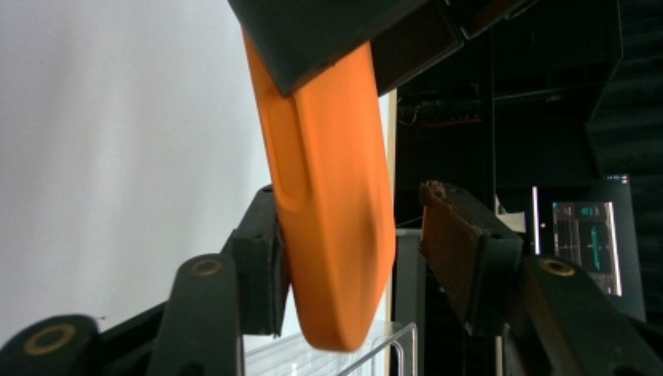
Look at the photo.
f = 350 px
- How far is the case at 335,220 from where the picture was taken in centimetres? No need to be exact. Digits only.
= 8
- What distance is the spot at 619,23 from the camera at in centimetres? No need to be exact. Digits only.
= 128
- how far is it the case at 335,220 to the spot at 158,201
(Unit: centimetres) No need to be exact. Digits only.
= 14
- Estimate the distance that separates the spot at 341,348 and the spot at 359,215. (Unit: centimetres) No need to be exact. Digits only.
= 3
- the depth at the spot at 359,215 in centimetres? No need to be exact. Digits only.
= 9
- depth of the spot at 85,292
(Unit: centimetres) No need to be exact. Digits only.
= 15
- Find the depth of the spot at 341,348. (Unit: centimetres) No need to be exact. Digits only.
= 8
